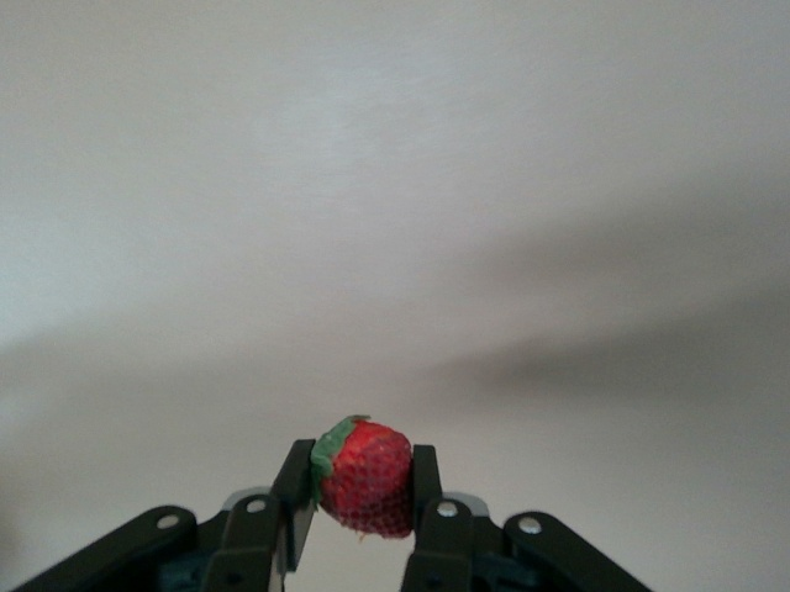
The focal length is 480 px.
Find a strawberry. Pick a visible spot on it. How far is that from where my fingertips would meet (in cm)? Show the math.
Where the fingertips would meet: at (366, 471), depth ≈ 16.4 cm
Strawberry: at (361, 461), depth ≈ 13.5 cm
Forward = object depth − fingertip depth = 13.5 − 16.4 = -2.9 cm
Right of the fingertips ≈ 0.0 cm
Down from the fingertips ≈ -1.3 cm
Distance = √(forward² + right² + down²) = √((-2.9)² + 0.0² + (-1.3)²) = 3.2 cm
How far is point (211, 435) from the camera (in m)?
0.324
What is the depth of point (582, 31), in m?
0.222
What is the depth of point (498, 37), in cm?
23.0
